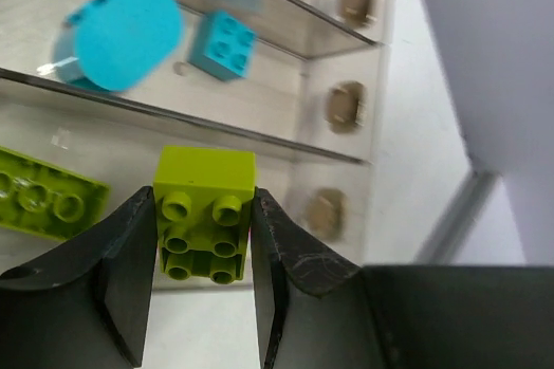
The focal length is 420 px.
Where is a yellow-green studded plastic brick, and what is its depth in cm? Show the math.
Location: (7, 188)
Edges: (18, 230), (40, 162)
Apparent size = sqrt((40 - 18)^2 + (230 - 162)^2) = 71 px
True size ≈ 3.1 cm
Depth = focal length * true size / apparent size = 420 * 3.1 / 71 = 18.3 cm
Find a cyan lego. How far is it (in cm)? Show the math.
Location: (223, 41)
Edges: (213, 75), (235, 18)
Apparent size = sqrt((235 - 213)^2 + (75 - 18)^2) = 61 px
True size ≈ 3.7 cm
Depth = focal length * true size / apparent size = 420 * 3.7 / 61 = 25.5 cm
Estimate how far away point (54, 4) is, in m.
0.211
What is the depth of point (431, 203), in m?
0.453
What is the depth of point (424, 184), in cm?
44.2
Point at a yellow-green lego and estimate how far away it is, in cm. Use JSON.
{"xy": [204, 186], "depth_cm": 12.8}
